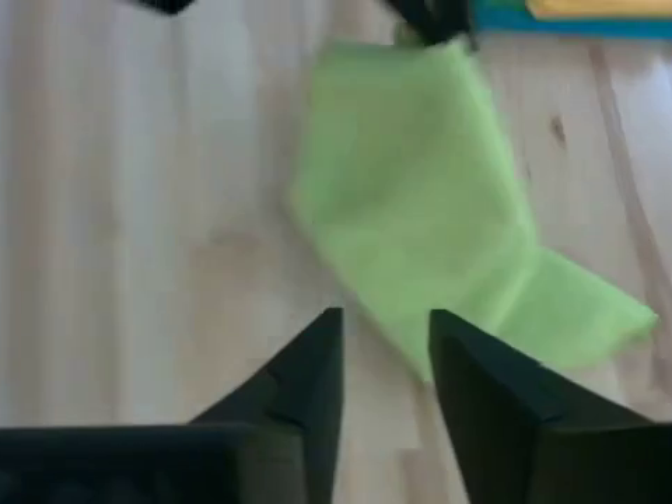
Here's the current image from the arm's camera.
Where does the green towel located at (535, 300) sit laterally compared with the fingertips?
It's 3.9 in right.
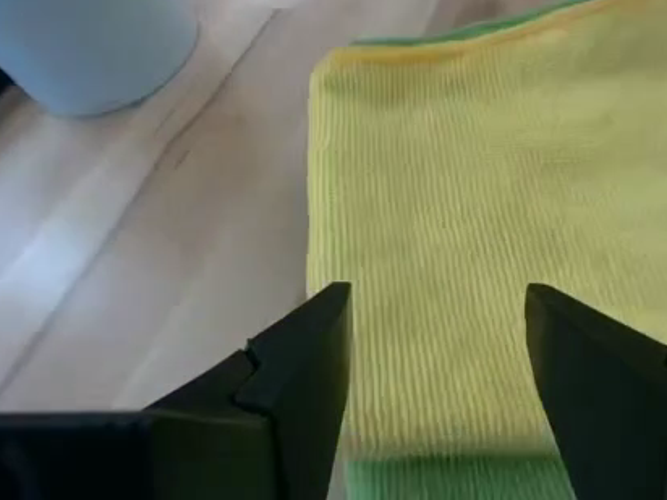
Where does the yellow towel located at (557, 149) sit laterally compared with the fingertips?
It's 1.8 in right.
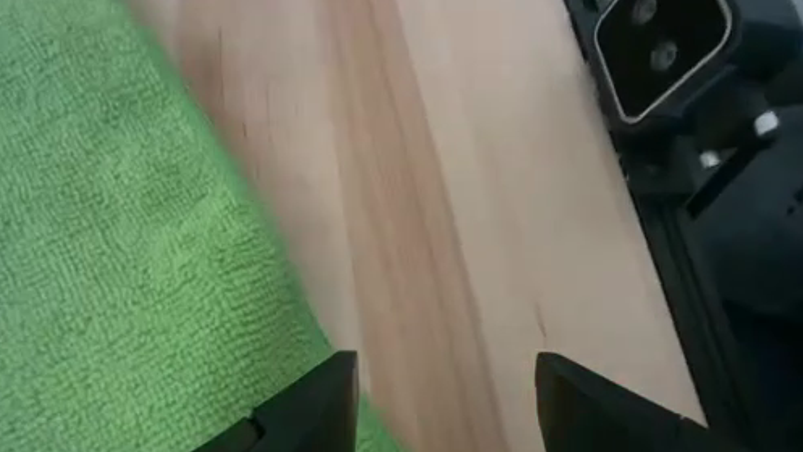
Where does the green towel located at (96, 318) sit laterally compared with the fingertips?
It's 3.3 in left.
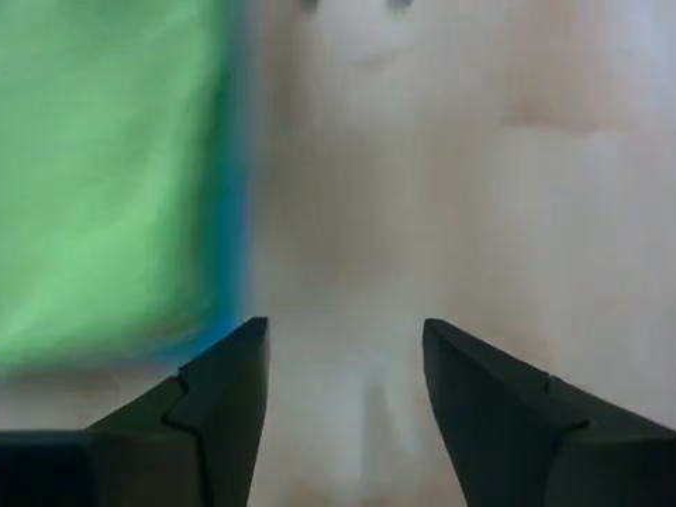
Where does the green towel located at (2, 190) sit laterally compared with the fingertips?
It's 4.5 in left.
